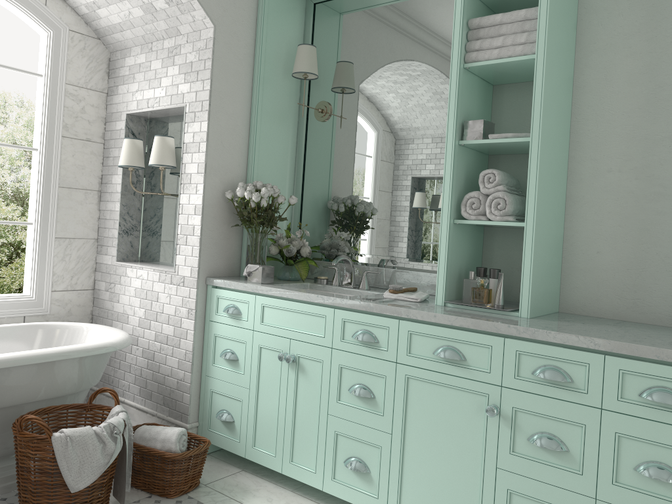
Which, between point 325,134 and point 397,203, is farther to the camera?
point 325,134

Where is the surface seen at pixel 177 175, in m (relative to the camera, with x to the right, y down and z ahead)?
(-1.13, -0.37, 4.16)

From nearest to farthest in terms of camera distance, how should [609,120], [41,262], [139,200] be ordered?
[609,120]
[41,262]
[139,200]

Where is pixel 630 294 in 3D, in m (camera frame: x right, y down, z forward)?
(1.46, 0.33, 2.88)

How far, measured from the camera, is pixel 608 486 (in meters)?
2.24

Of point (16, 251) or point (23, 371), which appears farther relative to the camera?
point (16, 251)

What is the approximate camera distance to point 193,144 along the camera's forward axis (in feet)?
12.4

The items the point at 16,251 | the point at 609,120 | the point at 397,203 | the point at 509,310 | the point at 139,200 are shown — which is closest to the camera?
the point at 509,310

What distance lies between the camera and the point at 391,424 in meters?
2.85

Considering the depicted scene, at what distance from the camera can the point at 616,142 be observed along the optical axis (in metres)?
2.95

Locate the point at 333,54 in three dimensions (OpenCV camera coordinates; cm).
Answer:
(-2, -123, 411)

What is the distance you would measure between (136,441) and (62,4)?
304 centimetres

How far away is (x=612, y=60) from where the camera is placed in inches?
117

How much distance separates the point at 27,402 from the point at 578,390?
2732 millimetres

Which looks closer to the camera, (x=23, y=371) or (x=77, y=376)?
(x=23, y=371)

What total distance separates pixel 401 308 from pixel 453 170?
769mm

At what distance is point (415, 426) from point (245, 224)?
1614 mm

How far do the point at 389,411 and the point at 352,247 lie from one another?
1.33 metres

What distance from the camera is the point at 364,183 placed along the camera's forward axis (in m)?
3.90

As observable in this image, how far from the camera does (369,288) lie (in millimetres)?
3628

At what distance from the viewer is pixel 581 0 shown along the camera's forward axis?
10.1 feet

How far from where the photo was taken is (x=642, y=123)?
2877 millimetres

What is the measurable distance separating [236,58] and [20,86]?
6486mm
